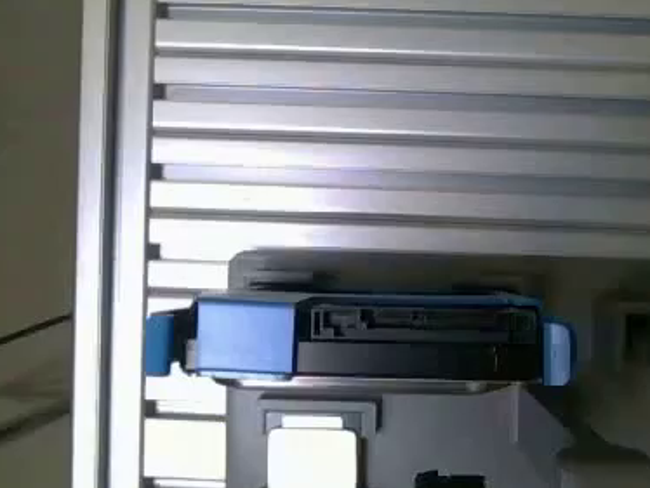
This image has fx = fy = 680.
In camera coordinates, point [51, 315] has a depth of 1225 mm.
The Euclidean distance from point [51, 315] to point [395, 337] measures 1155 mm.
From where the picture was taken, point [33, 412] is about 1213 mm away.
